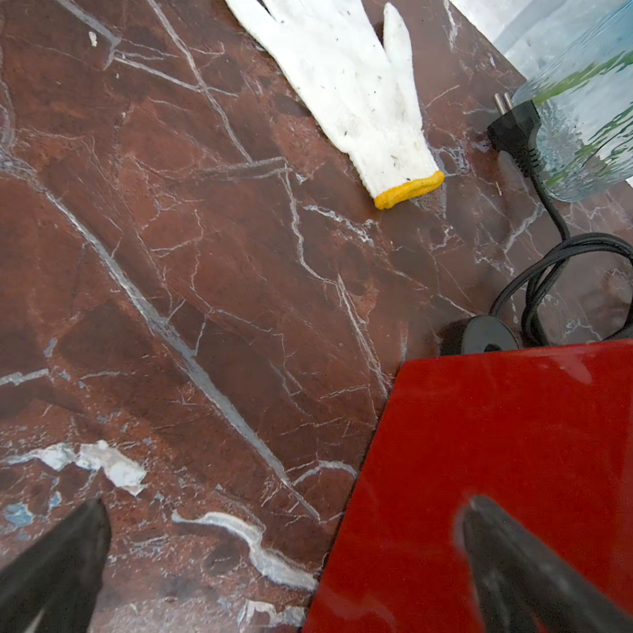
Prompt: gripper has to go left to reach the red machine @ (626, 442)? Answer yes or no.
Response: no

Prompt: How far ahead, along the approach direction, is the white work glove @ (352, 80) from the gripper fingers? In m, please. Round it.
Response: About 0.24 m.

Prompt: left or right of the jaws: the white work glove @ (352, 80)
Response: I'd say right.

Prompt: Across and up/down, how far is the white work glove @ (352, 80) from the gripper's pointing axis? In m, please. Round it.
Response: The gripper should go 0.05 m right and 0.11 m up.

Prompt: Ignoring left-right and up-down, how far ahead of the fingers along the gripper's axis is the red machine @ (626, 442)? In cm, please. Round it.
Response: 2 cm more.

